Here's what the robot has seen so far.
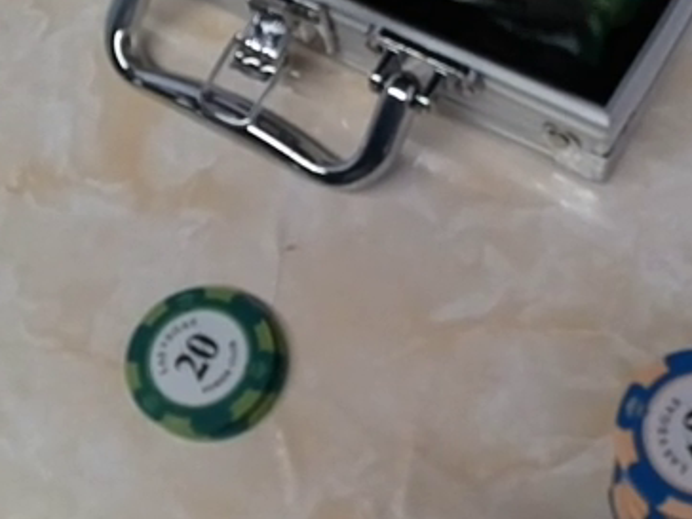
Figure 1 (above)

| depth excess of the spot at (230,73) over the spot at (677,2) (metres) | 0.05 |
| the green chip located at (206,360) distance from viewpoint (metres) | 0.25 |
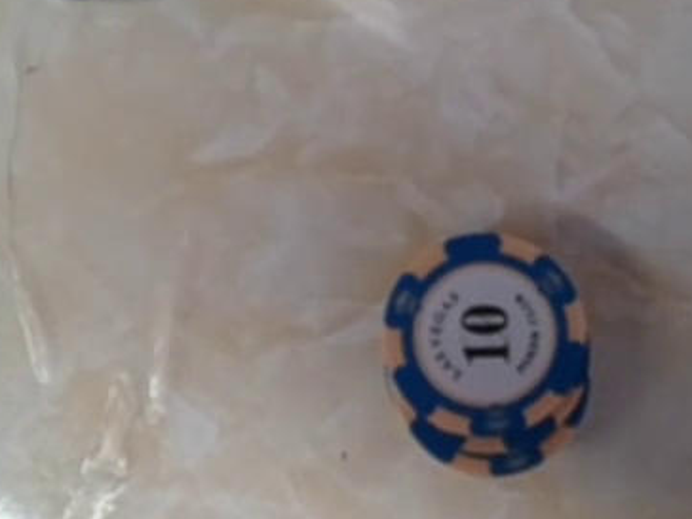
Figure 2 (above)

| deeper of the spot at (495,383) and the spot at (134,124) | spot at (134,124) |
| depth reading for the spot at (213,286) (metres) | 0.22 |
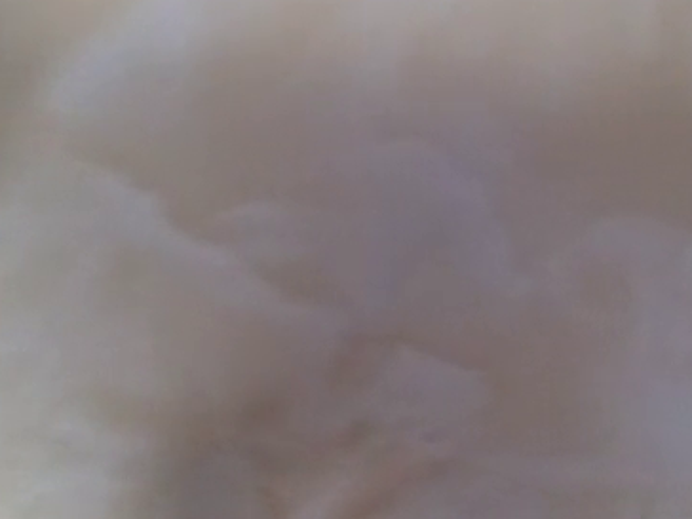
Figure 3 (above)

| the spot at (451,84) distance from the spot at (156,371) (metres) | 0.05 |
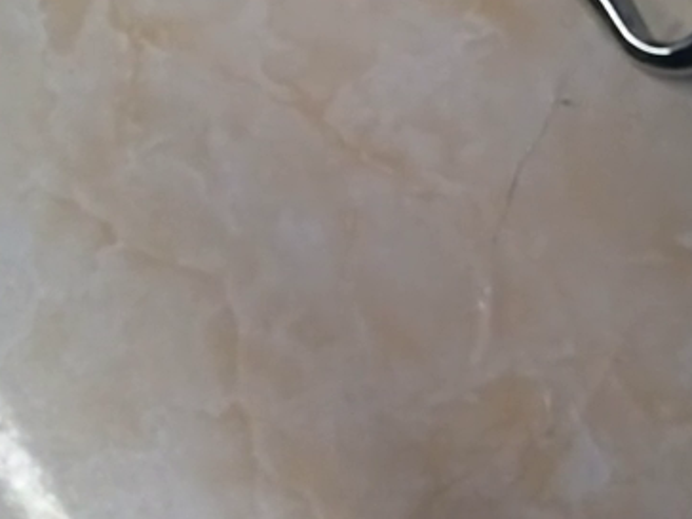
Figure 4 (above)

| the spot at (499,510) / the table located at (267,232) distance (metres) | 0.09 |
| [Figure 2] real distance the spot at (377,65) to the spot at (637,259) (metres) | 0.07 |
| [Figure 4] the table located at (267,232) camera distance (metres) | 0.24 |
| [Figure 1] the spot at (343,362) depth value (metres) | 0.25 |
